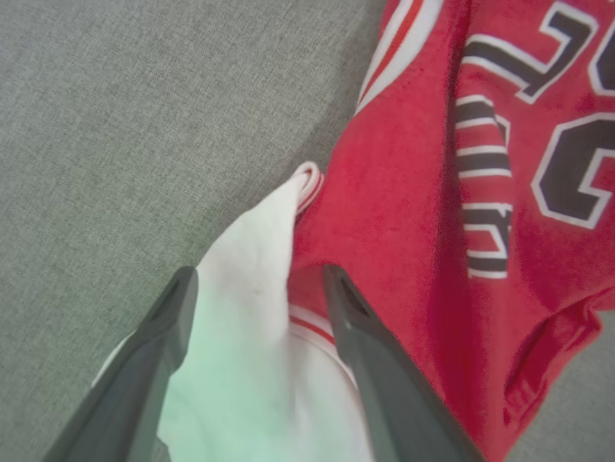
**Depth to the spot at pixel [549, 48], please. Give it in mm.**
129 millimeters

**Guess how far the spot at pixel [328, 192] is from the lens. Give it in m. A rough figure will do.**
0.12 meters

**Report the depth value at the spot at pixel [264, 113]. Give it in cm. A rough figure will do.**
14 centimeters

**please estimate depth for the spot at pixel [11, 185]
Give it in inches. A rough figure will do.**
5 inches

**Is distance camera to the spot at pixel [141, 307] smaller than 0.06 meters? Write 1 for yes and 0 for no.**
0

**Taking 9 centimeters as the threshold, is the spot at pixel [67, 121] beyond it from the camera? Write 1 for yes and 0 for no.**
1

